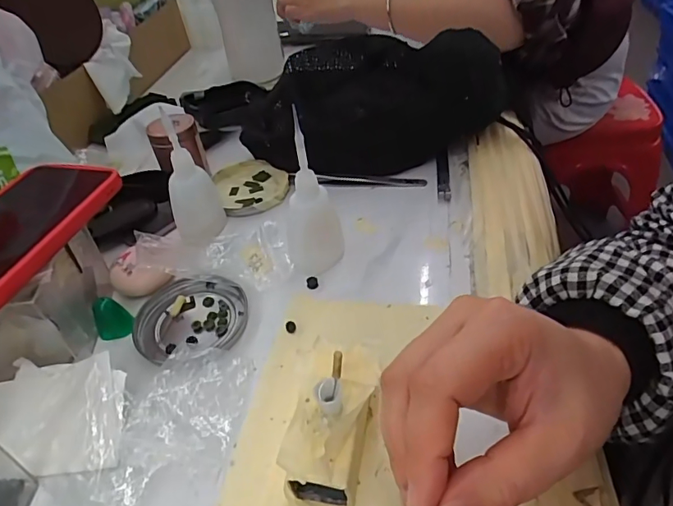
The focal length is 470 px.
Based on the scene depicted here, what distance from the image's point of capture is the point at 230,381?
29.6cm

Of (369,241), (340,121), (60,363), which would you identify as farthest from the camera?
(340,121)

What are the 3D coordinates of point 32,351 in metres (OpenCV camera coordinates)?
(-0.195, 0.063, 0.304)

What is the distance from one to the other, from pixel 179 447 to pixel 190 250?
0.165 meters

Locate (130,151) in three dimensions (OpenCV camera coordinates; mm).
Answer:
(-231, -114, 535)

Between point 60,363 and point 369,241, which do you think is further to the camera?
point 369,241

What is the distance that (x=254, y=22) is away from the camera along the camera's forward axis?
0.648 m

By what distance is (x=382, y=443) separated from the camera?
0.265 meters

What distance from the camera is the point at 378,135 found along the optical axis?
423mm

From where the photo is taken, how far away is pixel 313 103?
449mm

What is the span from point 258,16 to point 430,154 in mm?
344

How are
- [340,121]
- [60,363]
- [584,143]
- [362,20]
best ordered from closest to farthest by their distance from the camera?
[60,363] → [340,121] → [362,20] → [584,143]

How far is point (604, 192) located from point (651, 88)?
67.6cm

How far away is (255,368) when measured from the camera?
1.014 ft

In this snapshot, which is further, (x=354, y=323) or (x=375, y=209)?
(x=375, y=209)

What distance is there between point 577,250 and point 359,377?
0.560 feet

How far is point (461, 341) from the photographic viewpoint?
7.11 inches

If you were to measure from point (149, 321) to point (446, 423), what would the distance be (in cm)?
25.4

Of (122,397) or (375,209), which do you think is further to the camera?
(375,209)

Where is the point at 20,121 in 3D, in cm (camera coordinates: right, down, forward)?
(-29.0, -12.1, 43.5)

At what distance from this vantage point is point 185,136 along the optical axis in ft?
1.457

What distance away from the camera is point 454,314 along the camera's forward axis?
199 mm

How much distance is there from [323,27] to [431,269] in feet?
1.599
